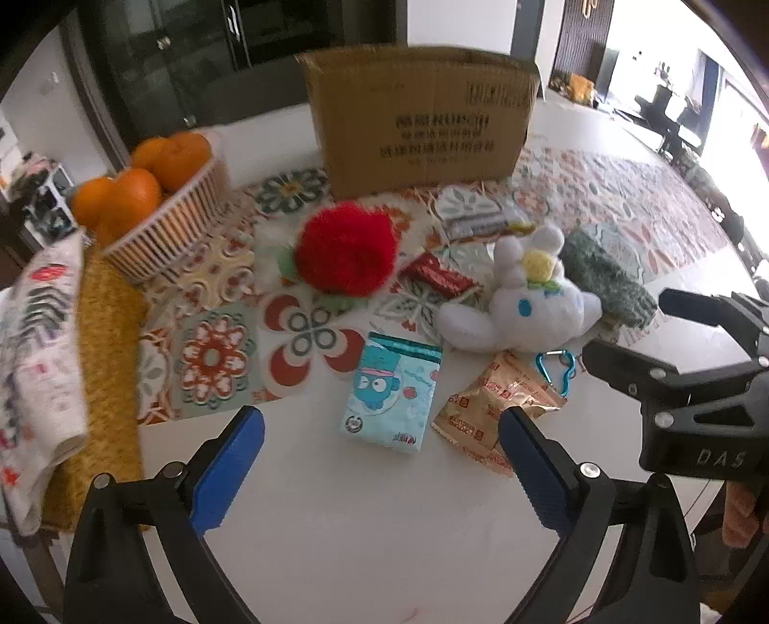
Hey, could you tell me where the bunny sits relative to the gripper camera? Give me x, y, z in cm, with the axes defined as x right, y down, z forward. 9.8, -1.3, 18.5
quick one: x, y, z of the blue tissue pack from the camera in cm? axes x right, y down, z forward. 0.7, 4.3, 17.9
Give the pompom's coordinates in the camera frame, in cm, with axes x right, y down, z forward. -2.2, -5.1, 19.6
